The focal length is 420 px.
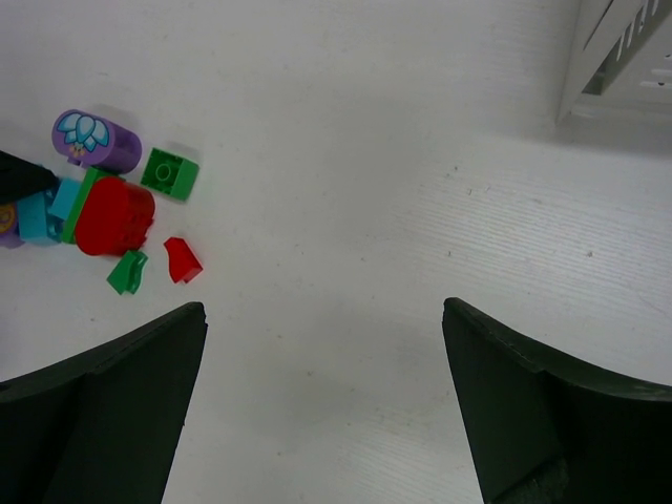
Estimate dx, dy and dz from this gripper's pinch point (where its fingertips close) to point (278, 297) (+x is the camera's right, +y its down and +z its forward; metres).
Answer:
(-0.039, 0.013, 0.162)

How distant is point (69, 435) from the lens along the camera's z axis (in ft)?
0.244

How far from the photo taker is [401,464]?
281 mm

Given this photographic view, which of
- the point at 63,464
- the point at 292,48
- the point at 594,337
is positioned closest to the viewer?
the point at 63,464

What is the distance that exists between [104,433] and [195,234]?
0.260 meters

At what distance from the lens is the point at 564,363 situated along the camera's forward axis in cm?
8.5

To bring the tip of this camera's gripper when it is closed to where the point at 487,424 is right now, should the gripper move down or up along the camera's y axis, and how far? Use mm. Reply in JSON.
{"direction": "down", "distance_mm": 24}

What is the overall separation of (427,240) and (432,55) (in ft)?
0.441

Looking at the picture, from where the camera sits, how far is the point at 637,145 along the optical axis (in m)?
0.260

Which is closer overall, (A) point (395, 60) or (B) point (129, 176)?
(A) point (395, 60)

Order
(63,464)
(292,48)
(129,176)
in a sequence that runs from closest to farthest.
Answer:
1. (63,464)
2. (292,48)
3. (129,176)

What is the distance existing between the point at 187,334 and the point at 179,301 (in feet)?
0.709

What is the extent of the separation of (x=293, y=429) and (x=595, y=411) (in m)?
0.271

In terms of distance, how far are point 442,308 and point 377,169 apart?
4.25 inches

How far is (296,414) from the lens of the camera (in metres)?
0.301

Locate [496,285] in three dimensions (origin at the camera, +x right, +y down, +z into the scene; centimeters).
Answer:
(10.5, 2.0, 27.5)

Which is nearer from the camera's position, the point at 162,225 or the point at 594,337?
the point at 594,337

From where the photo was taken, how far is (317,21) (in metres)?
0.320

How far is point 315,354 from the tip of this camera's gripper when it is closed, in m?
0.161

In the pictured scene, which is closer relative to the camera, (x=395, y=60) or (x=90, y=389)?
(x=90, y=389)

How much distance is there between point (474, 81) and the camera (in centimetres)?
28.8

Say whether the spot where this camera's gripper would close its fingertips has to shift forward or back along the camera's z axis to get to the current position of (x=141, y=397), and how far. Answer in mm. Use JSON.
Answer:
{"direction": "back", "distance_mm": 49}

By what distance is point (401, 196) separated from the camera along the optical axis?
29.4cm

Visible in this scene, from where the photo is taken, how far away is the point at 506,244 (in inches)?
10.83

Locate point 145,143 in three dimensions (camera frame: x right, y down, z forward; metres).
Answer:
(-0.164, -0.095, 0.350)

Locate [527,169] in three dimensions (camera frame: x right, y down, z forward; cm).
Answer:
(12.6, -5.7, 27.5)

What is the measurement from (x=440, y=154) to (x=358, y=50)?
102 mm
